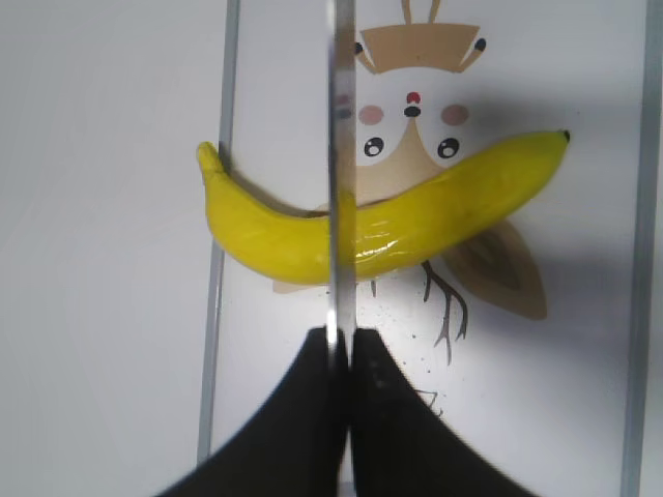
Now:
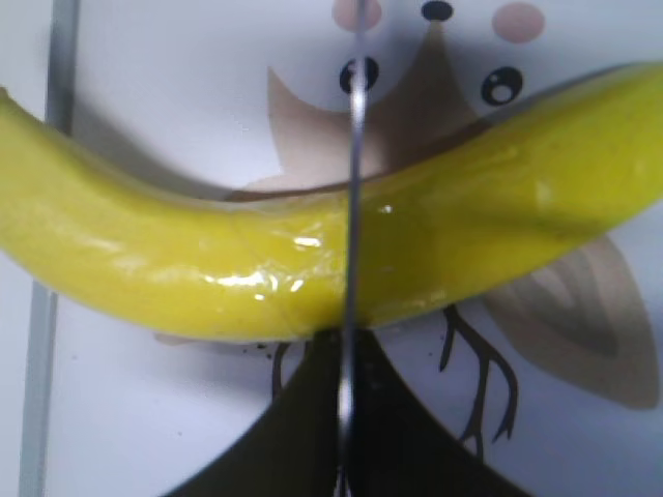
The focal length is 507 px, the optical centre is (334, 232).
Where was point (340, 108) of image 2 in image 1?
[365, 163]
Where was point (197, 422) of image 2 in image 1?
[296, 335]
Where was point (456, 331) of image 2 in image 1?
[432, 279]
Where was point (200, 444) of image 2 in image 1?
[298, 347]
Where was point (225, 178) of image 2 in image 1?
[307, 204]
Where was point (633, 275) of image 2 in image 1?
[526, 244]
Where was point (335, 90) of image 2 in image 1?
[362, 155]
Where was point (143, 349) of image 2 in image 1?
[267, 296]
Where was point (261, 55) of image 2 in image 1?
[324, 140]
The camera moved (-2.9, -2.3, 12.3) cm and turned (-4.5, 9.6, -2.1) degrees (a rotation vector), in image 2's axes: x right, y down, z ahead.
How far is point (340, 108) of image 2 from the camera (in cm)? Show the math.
Same point in image 1: (365, 163)
Lens distortion: small
Corrected for the turn = (365, 163) rotated by (4.5, -9.6, 2.1) degrees = (283, 121)
Parallax in x = 283 - 340 = -57 px
Pixels from centre = 283 - 334 = -51 px
Depth = (focal length * move right - pixels from centre * move ahead) / parallax = (507 * (-2.9) - (-51) * 12.3) / (-57) = (-1470.3 - (-627.3)) / (-57) = -843 / (-57) = 14.8 cm
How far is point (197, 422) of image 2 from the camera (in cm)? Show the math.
Same point in image 1: (296, 335)
Lens distortion: small
Corrected for the turn = (296, 335) rotated by (4.5, -9.6, 2.1) degrees = (207, 293)
Parallax in y = 293 - 422 = -129 px
Pixels from centre = 293 - 232 = 61 px
Depth = (focal length * move down - pixels from centre * move ahead) / parallax = (507 * (-2.3) - 61 * 12.3) / (-129) = (-1166.1 - 750.3) / (-129) = -1916.4 / (-129) = 14.9 cm
